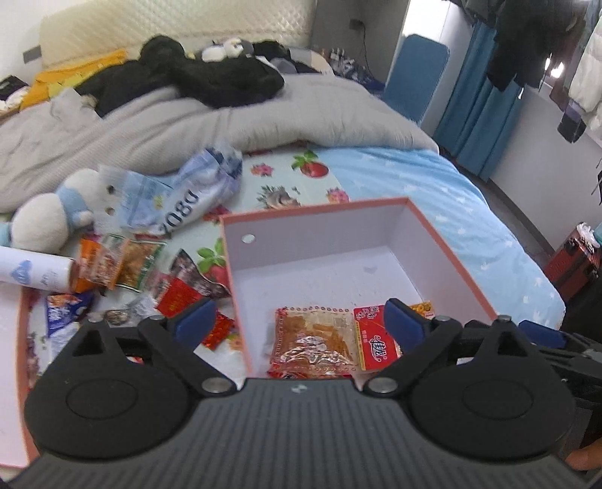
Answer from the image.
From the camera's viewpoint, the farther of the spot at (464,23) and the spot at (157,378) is the spot at (464,23).
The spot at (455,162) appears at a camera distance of 2.1 m.
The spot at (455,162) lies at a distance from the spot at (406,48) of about 1.1 m.
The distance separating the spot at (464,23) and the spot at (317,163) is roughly 1.9 m.
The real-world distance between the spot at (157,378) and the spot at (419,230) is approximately 0.4 m.
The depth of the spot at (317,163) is 0.7 m.
